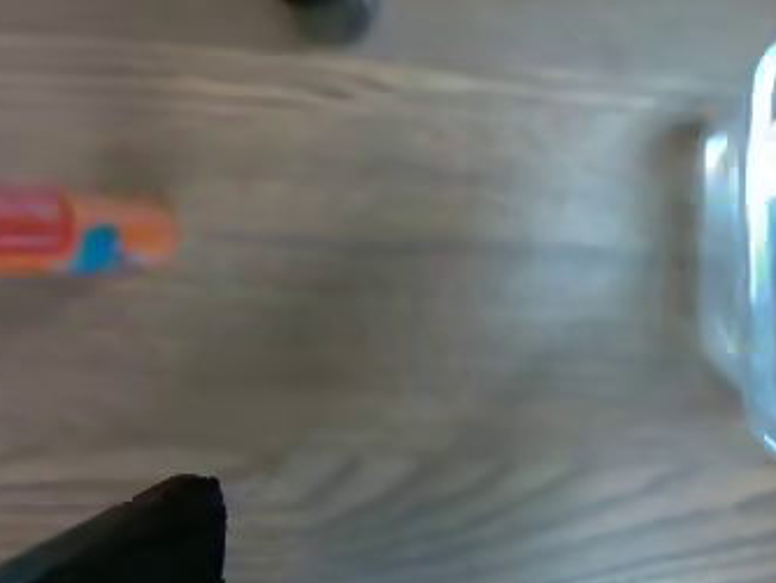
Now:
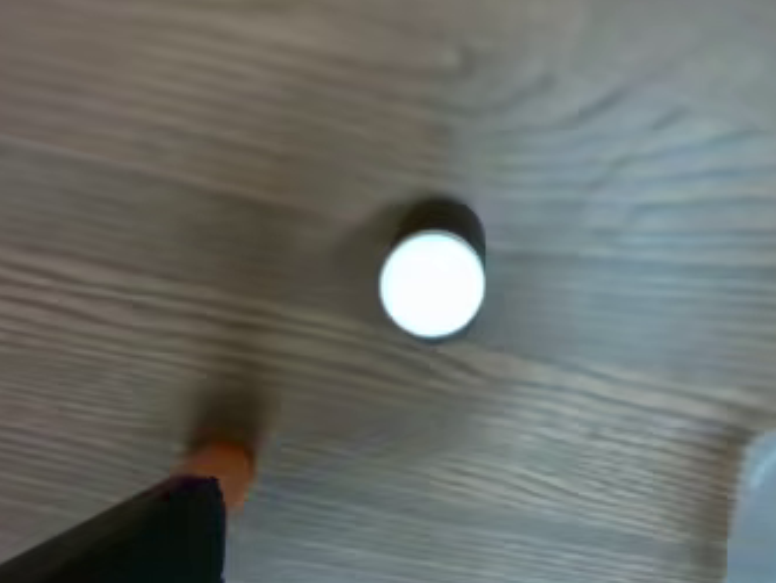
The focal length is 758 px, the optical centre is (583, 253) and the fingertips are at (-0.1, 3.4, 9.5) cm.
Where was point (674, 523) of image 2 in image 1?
[639, 231]
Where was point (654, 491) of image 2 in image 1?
[610, 197]
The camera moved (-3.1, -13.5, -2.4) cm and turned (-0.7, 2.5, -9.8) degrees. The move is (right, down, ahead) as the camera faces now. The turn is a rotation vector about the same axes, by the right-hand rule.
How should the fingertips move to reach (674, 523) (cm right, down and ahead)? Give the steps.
In image 1: (639, 231)
Lens distortion: small
With the camera's turn undone = (639, 231) rotated by (0.7, -2.5, 9.8) degrees = (610, 229)
Disparity in y = 229 - 523 = -294 px
Pixels from centre = 229 - 253 = -24 px
Depth = (focal length * move down - pixels from centre * move ahead) / disparity = (758 * (-13.5) - (-24) * (-2.4)) / (-294) = (-10233 - 57.6) / (-294) = -10290.6 / (-294) = 35.0 cm
Right of the camera = (x - centre x) * depth / focal length = (674 - 583) * 35.0 / 758 = 4.2 cm
Down from the camera = (y - centre y) * depth / focal length = (523 - 253) * 35.0 / 758 = 12.5 cm
From the fingertips = (right, down, depth) - fingertips = (4.2, 12.5, 35.0) - (-0.1, 3.4, 9.5) = (4.3, 9.1, 25.5) cm
Between the fingers? no
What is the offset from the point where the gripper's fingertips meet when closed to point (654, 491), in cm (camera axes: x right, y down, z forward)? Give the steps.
In image 1: (610, 197)
Lens distortion: small
With the camera's turn undone = (610, 197) rotated by (0.7, -2.5, 9.8) degrees = (587, 190)
Disparity in y = 190 - 491 = -301 px
Pixels from centre = 190 - 253 = -63 px
Depth = (focal length * move down - pixels from centre * move ahead) / disparity = (758 * (-13.5) - (-63) * (-2.4)) / (-301) = (-10233 - 151.2) / (-301) = -10384.2 / (-301) = 34.5 cm
Right of the camera = (x - centre x) * depth / focal length = (654 - 583) * 34.5 / 758 = 3.2 cm
Down from the camera = (y - centre y) * depth / focal length = (491 - 253) * 34.5 / 758 = 10.8 cm
From the fingertips = (right, down, depth) - fingertips = (3.2, 10.8, 34.5) - (-0.1, 3.4, 9.5) = (3.3, 7.4, 25.0) cm
Between the fingers? no
